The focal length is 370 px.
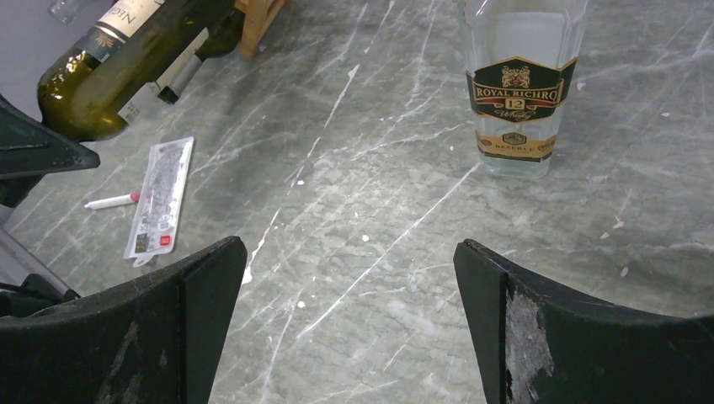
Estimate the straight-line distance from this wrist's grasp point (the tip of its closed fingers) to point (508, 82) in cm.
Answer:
15.8

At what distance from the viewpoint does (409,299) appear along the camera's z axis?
1.118 ft

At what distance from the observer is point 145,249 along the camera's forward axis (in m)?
0.474

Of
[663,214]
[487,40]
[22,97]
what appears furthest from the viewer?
[22,97]

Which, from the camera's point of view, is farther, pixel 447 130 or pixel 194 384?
pixel 447 130

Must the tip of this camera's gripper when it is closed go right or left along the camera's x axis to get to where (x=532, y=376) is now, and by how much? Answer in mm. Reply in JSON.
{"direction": "right", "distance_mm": 43}

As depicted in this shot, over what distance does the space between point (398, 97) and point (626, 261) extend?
28.2 centimetres

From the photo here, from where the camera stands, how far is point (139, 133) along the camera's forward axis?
583 millimetres

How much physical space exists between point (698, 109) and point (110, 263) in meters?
0.684

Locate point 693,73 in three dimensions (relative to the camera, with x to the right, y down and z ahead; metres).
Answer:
(0.304, -0.117, 0.333)

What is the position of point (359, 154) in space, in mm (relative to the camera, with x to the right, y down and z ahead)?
(-5, -53, 423)

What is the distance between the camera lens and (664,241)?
0.954 feet

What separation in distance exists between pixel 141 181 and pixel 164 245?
132 mm

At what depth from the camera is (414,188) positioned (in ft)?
1.258

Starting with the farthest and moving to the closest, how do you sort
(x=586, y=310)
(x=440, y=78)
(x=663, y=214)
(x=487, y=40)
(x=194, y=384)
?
(x=440, y=78) → (x=663, y=214) → (x=487, y=40) → (x=194, y=384) → (x=586, y=310)

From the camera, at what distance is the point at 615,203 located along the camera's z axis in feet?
1.028

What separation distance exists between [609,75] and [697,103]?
0.076 m

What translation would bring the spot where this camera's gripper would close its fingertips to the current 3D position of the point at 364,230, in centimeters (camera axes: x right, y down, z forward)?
(0.7, 1.3, 23.4)

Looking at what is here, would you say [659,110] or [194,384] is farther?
[659,110]

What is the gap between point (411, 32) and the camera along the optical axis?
46.9cm

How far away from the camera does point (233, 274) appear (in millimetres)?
138

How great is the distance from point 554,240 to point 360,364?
206 mm

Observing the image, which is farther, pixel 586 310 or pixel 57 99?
pixel 57 99

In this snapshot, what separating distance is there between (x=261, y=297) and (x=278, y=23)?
423mm

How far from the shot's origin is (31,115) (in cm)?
61.9

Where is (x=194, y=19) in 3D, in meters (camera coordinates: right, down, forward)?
(-0.168, -0.180, 0.361)

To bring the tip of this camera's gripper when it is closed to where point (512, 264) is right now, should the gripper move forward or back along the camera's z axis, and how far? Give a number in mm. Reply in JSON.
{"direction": "back", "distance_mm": 43}
